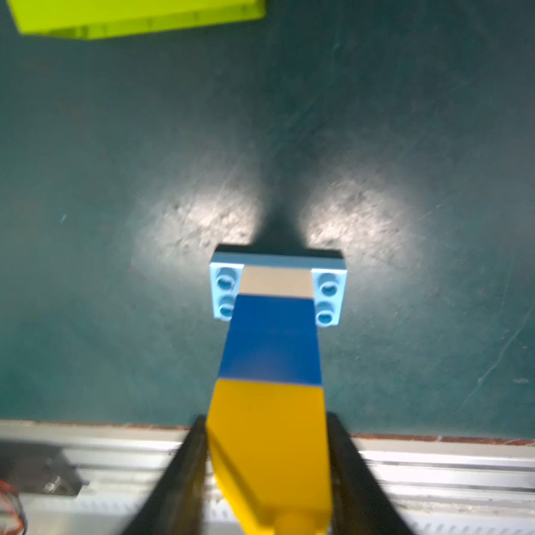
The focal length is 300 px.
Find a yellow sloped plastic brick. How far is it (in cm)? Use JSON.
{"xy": [78, 19], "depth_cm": 7.7}
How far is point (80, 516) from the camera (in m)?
0.32
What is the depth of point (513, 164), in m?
0.12
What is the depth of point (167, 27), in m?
0.10
